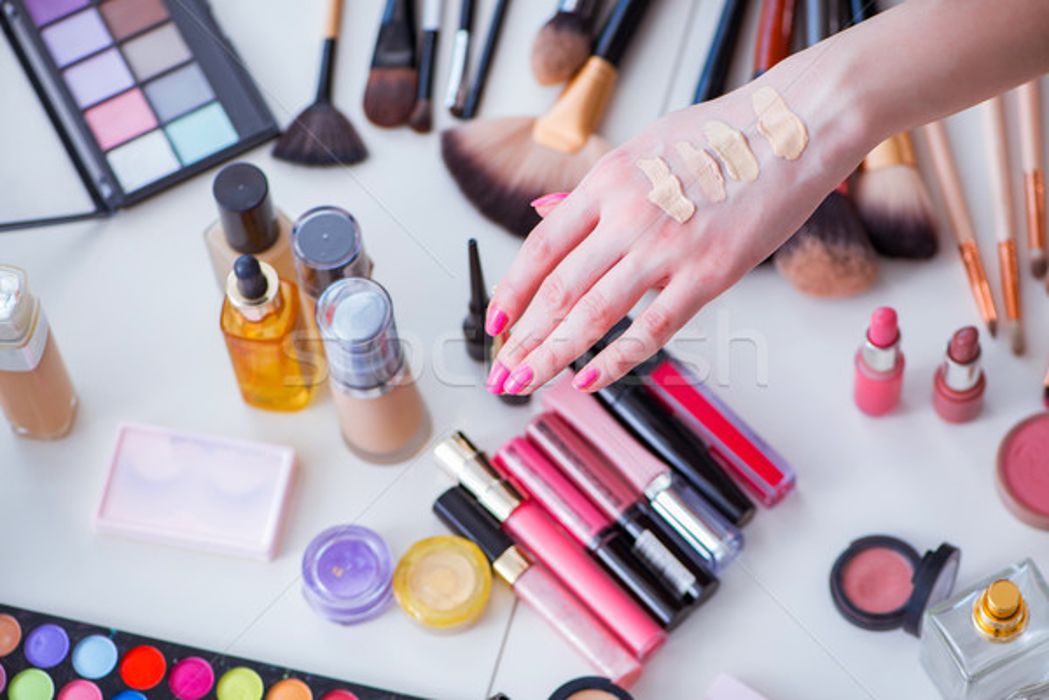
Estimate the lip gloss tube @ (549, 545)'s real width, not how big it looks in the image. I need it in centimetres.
approximately 1.4 cm
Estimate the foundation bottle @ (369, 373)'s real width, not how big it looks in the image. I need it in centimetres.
approximately 3.1 cm
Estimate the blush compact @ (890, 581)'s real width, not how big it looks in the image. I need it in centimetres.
approximately 5.1 cm
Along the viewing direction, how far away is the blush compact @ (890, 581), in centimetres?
approximately 88.3 cm
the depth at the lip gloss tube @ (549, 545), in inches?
approximately 34.7 in
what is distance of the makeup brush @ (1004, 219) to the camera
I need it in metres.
approximately 0.936 m
